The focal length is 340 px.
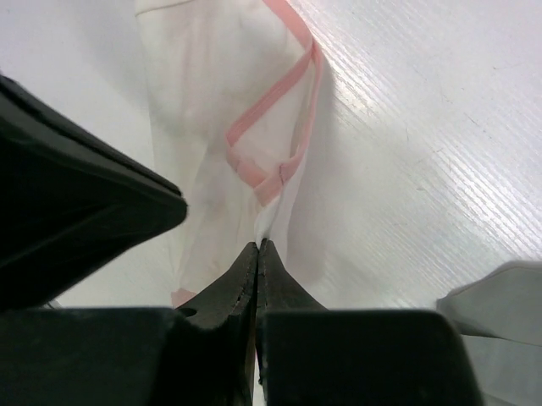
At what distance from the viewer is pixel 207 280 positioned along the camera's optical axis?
0.773ft

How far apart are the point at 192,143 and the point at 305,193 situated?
83mm

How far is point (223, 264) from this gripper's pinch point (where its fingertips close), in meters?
0.087

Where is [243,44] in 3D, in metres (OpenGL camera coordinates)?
(-0.018, 0.098, -0.203)

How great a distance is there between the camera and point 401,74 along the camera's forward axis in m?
0.181

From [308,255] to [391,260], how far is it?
0.050m

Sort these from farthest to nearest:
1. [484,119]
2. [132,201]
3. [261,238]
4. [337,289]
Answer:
[337,289] > [484,119] > [261,238] > [132,201]

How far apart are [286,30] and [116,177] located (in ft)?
0.449

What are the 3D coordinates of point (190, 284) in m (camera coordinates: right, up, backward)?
(-0.059, -0.057, -0.242)

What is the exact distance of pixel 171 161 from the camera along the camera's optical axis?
23.2 cm

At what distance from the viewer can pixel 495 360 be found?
0.185 m

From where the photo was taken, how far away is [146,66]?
22.5 centimetres

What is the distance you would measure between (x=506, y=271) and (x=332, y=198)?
0.337 feet

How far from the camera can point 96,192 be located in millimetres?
112

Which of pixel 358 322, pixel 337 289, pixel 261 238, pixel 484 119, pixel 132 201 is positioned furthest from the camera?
pixel 337 289

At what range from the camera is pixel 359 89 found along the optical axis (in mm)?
189

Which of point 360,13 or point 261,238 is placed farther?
point 360,13

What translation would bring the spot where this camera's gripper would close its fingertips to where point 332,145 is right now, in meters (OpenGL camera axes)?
(0.041, 0.055, -0.050)

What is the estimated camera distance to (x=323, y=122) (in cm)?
19.8

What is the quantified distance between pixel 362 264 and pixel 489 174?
3.36 inches

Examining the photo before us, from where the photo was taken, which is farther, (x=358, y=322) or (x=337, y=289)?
(x=337, y=289)

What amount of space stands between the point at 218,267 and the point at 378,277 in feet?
0.343

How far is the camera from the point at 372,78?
0.186 metres

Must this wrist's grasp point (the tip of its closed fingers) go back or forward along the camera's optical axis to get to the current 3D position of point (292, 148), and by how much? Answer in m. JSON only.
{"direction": "forward", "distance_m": 0.055}

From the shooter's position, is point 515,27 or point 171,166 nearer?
point 515,27

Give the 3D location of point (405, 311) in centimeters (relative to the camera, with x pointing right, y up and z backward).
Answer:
(1.4, -1.1, -3.4)

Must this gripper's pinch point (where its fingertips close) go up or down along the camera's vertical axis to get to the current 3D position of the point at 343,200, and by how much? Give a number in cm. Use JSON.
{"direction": "up", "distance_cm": 2.2}
